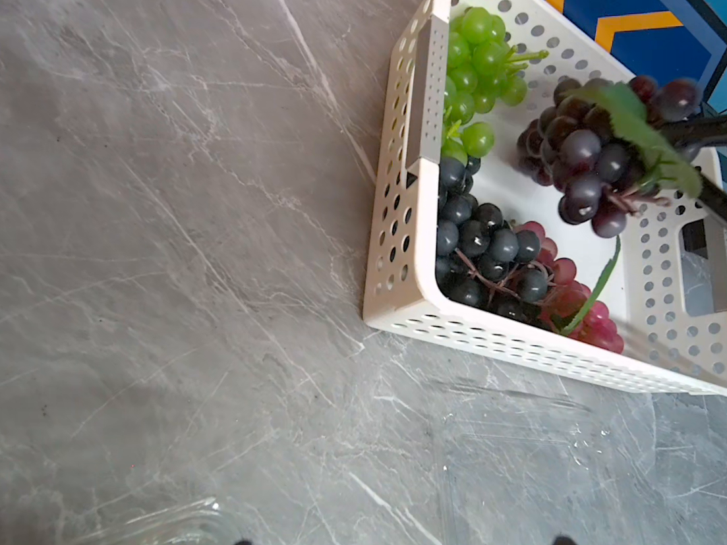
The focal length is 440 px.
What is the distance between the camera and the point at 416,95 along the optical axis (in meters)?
0.226

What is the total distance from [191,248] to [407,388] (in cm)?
13.9

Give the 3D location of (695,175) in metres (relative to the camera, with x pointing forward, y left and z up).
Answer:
(0.207, -0.163, 0.044)

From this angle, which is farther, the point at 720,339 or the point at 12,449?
the point at 720,339

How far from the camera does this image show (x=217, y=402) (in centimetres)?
21.6

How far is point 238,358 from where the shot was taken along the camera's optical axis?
227mm

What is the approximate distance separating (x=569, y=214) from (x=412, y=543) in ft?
0.682

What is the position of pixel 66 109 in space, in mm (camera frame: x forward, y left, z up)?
(225, 135, 69)

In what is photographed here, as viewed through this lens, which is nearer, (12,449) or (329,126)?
(12,449)

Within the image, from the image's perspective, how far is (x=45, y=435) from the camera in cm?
18.6

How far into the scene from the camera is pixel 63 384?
0.194 m

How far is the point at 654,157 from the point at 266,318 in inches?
8.73

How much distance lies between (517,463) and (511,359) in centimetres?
6.7

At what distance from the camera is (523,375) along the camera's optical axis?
0.307m

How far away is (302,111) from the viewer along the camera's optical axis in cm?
28.3

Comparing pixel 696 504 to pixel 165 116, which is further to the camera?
pixel 696 504

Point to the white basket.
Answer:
(403, 212)

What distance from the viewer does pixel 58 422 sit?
0.620ft
